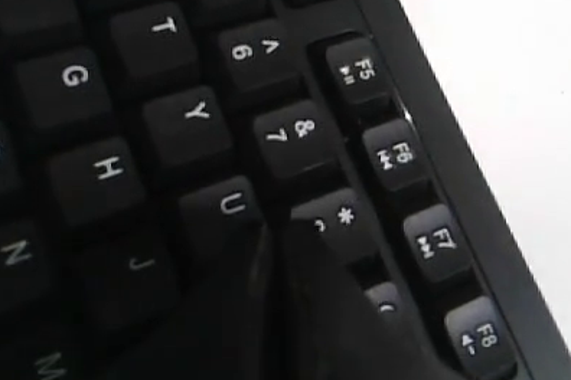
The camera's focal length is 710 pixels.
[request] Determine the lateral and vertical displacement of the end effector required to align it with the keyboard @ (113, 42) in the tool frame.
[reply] Left: 31 mm / up: 38 mm.
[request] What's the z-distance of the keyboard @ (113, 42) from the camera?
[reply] 137 mm.
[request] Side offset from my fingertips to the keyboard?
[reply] Left: 31 mm.
